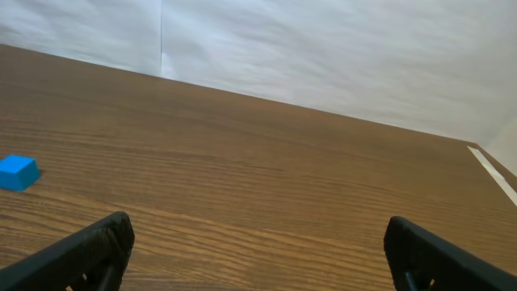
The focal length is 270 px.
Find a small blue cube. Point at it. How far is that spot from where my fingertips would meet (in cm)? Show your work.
Where the fingertips would meet: pixel (258, 229), depth ≈ 9.9 cm
Small blue cube: pixel (18, 168), depth ≈ 28.1 cm
Ahead = object depth − fingertip depth = 28.1 − 9.9 = 18.2 cm
Right of the fingertips ≈ -25.6 cm
Down from the fingertips ≈ -0.9 cm
Straight-line distance = √(ahead² + right² + down²) = √(18.2² + (-25.6)² + (-0.9)²) = 31.4 cm
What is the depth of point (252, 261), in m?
0.272
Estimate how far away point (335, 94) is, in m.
0.614
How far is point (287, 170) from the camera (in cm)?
41.5
